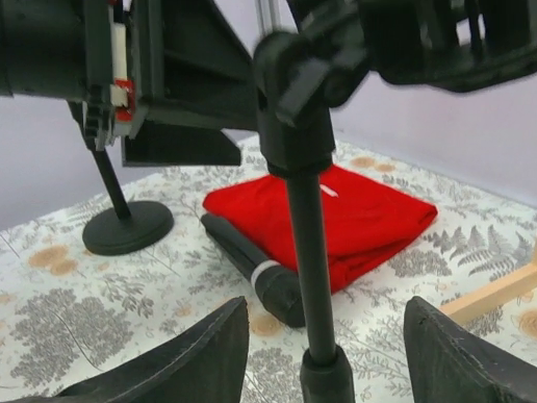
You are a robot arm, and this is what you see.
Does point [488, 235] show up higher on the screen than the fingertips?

Yes.

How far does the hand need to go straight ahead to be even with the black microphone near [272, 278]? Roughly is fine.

17 centimeters.

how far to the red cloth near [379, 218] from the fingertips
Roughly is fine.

37 centimeters.

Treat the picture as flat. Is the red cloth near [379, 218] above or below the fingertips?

Above.

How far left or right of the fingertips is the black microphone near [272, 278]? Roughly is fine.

Left: 5 centimeters.

